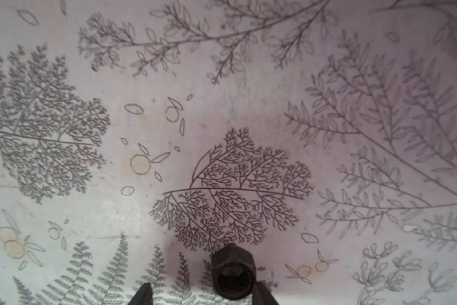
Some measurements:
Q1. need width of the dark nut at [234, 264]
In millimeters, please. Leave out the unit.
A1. 20

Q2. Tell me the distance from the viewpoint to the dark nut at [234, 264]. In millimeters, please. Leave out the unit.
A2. 95

